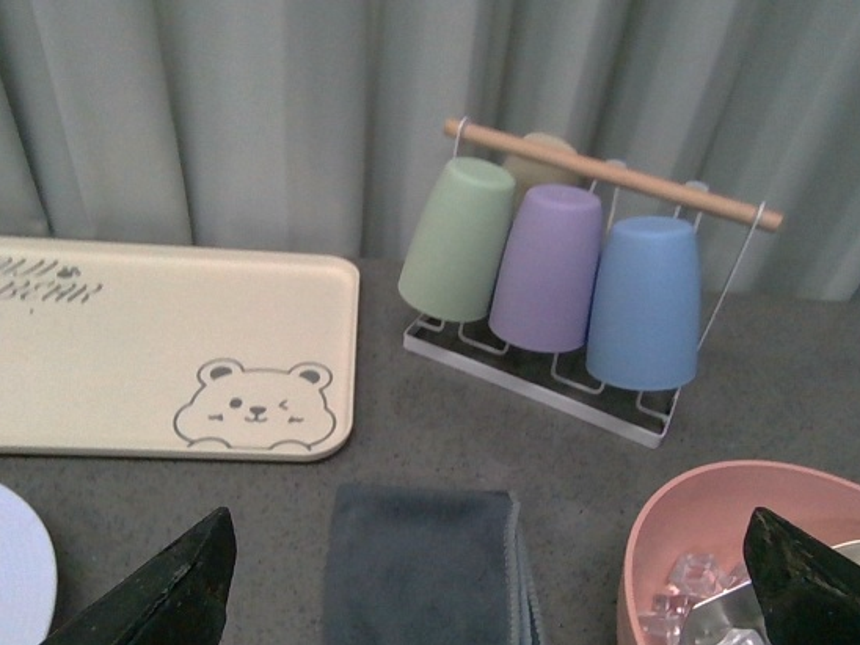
**Sideways and up-down adjustment to point the claw at the pink bowl at <661, 535>? Reply in plain English.**
Pointing the fingers straight at the pink bowl at <661, 535> calls for a shift of 0.119 metres right and 0.171 metres down.

**In the approach direction, what's the distance between the fingertips and the pink bowl at <661, 535>? Reply in plain English.**
The axial distance from the jaws to the pink bowl at <661, 535> is 0.176 metres.

